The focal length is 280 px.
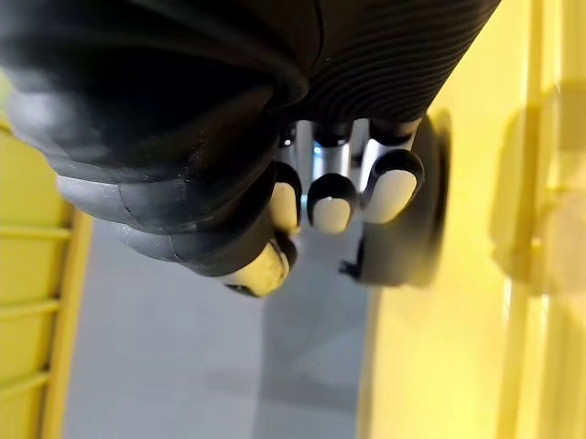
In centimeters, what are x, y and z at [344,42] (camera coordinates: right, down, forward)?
(1.4, -4.5, 6.6)

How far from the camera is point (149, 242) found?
9.1 centimetres

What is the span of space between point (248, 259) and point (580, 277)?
0.607 feet

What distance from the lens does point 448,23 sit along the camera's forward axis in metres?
0.06

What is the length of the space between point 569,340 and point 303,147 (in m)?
0.18

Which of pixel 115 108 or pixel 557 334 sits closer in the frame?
pixel 115 108

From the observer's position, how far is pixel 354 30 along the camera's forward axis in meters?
0.06

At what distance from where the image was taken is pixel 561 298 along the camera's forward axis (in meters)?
0.16

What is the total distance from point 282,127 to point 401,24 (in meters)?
0.05

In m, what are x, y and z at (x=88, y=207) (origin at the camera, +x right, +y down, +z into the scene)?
(-0.057, -0.007, 0.080)

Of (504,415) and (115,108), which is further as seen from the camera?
(504,415)

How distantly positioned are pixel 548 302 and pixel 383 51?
191 millimetres

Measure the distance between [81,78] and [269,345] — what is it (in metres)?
0.69

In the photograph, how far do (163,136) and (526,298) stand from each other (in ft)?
0.78

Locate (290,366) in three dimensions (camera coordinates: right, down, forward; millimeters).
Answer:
(12, 329, 665)

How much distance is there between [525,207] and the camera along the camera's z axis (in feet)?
0.63

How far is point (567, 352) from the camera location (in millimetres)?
152

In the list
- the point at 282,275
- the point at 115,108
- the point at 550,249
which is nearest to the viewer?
the point at 115,108

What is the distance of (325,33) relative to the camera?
61 millimetres

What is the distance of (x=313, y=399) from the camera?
66.1 centimetres

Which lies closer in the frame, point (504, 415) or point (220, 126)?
point (220, 126)

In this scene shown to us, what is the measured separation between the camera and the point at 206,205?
0.220 ft

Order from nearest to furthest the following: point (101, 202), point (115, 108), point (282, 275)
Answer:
point (115, 108), point (101, 202), point (282, 275)
